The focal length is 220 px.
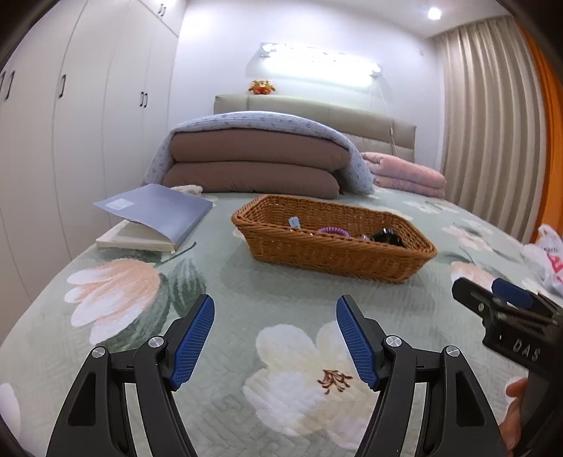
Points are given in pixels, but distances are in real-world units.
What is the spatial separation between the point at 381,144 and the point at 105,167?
85.73 inches

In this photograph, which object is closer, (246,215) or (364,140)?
(246,215)

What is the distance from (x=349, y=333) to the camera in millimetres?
93

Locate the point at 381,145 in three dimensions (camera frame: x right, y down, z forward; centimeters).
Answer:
(95.0, -87.1, 168.6)

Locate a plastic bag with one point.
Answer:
(545, 256)

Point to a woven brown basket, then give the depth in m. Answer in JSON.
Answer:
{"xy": [337, 258], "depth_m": 0.270}

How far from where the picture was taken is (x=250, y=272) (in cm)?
28.5

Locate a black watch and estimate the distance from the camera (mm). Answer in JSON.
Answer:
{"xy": [387, 236], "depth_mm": 300}

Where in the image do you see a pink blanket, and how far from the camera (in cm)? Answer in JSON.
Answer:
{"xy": [404, 174], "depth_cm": 121.5}

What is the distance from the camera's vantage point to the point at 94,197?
90.3cm

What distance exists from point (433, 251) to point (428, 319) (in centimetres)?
8.9

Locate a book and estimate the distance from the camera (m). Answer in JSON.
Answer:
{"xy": [155, 216], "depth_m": 0.338}

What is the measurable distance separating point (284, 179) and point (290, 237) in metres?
0.491

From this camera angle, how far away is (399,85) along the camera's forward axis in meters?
1.559

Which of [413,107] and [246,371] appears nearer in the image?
[246,371]

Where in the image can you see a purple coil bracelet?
[332, 231]

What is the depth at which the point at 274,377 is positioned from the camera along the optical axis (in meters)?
0.147

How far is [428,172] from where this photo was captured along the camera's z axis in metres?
1.210

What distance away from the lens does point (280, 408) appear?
0.122m

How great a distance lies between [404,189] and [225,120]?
120.8 cm

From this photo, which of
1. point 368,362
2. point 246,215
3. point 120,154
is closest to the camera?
point 368,362

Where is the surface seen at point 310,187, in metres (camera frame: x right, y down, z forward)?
(0.112, -0.182, 0.718)

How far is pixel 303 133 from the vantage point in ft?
2.236
